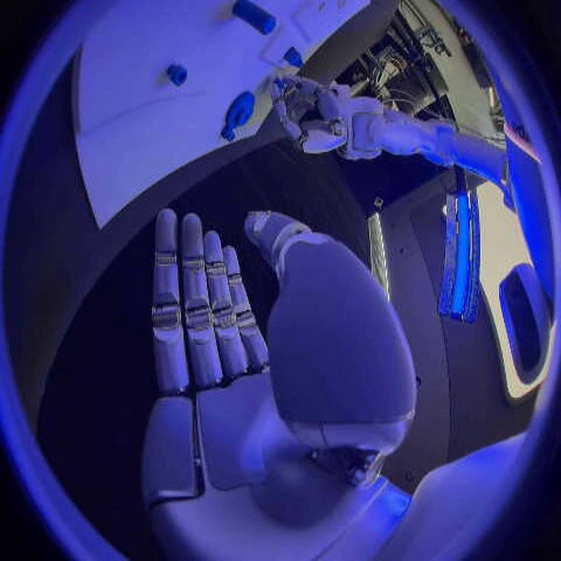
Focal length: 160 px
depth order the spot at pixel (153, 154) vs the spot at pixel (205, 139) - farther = spot at pixel (205, 139)
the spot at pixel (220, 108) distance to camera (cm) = 16.9
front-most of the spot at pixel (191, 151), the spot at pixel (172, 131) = spot at pixel (172, 131)
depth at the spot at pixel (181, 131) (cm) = 14.5
